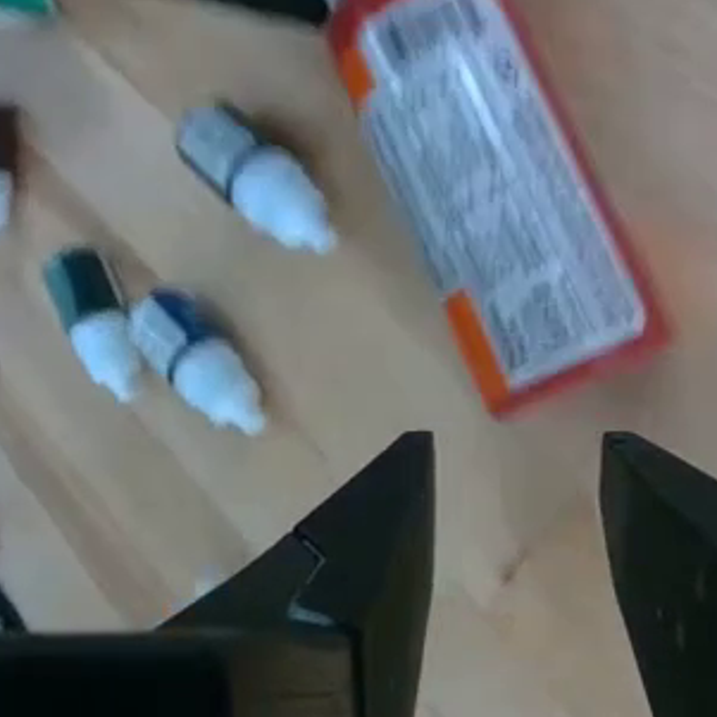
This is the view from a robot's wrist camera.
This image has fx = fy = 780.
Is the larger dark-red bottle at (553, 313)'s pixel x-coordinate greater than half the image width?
yes
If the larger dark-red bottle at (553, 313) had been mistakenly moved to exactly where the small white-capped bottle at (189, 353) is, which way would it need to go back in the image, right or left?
right
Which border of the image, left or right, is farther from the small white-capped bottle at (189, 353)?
right
